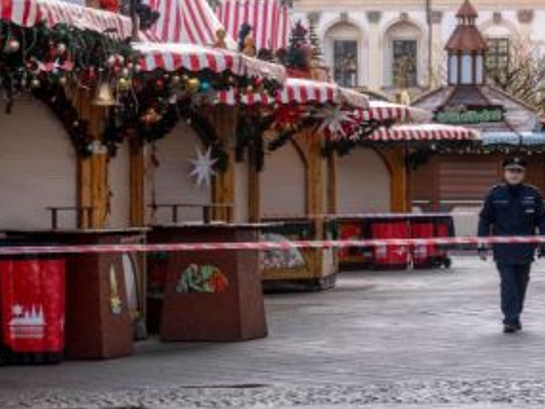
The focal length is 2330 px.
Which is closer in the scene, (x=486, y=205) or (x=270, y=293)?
(x=486, y=205)

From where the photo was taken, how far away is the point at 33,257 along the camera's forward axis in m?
17.5

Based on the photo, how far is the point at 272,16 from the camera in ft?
132

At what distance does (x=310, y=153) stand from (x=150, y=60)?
37.4 feet

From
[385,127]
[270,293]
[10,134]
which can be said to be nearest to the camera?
[10,134]

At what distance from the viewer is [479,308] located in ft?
80.5

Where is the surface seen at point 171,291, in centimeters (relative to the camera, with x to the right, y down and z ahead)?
(-86, 74, 1983)

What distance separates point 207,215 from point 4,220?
167 inches

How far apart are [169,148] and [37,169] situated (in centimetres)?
636

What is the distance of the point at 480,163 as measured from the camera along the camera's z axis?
171ft

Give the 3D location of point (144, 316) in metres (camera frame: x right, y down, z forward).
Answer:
(-1.13, 0.99, 20.69)

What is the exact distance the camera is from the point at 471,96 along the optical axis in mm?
61823

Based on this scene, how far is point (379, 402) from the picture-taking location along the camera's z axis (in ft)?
45.7

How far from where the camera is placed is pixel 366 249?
38472 millimetres

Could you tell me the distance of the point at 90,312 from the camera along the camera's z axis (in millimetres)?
17870

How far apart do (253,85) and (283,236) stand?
809 cm

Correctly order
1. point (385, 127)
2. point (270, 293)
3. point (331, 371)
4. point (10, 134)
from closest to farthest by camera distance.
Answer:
point (331, 371) → point (10, 134) → point (270, 293) → point (385, 127)

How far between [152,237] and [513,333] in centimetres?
323

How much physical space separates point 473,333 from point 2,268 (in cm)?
474

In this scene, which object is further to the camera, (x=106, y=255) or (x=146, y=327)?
(x=146, y=327)

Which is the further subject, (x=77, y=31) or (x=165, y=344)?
(x=165, y=344)

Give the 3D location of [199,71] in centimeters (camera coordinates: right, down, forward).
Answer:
(-69, -127, 2228)

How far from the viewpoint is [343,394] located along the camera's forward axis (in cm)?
1452
